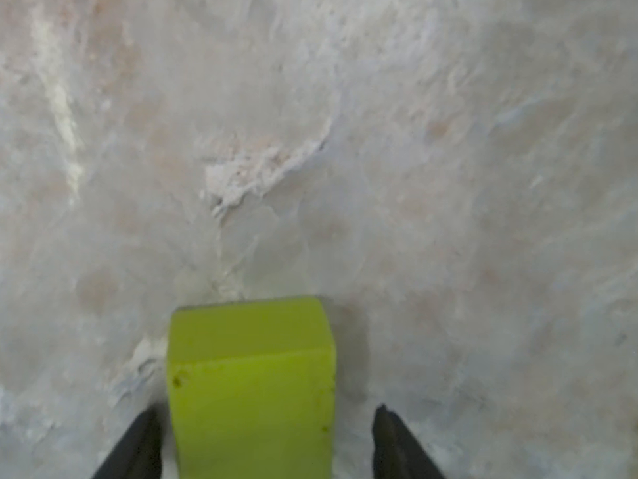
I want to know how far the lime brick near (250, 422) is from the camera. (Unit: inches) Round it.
3 inches.

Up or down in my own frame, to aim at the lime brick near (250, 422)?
Up.

